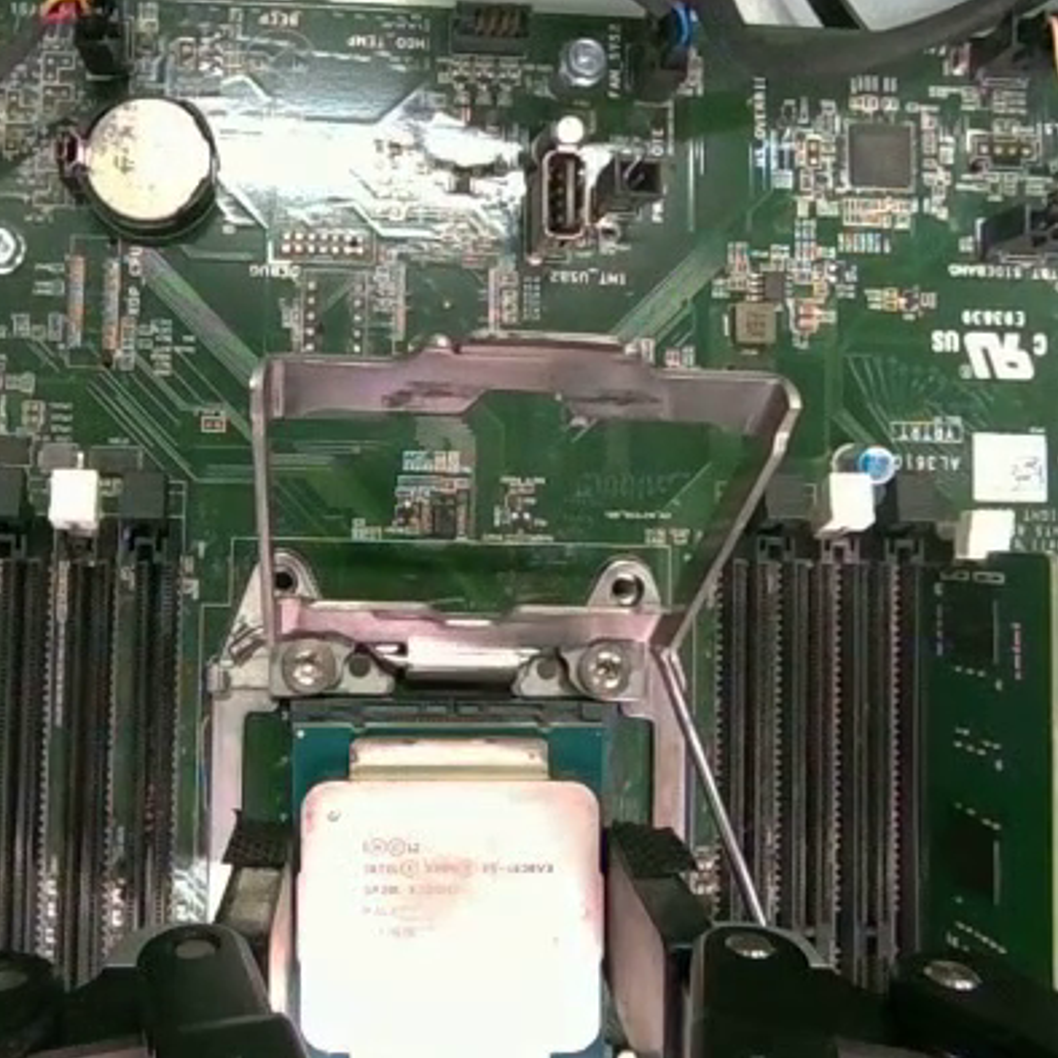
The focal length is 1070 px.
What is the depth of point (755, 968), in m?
0.107
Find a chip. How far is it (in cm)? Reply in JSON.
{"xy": [879, 146], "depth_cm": 18.1}
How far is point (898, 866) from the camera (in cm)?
17.1
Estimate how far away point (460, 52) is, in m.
0.178
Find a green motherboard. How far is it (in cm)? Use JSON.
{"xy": [973, 712], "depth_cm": 15.9}
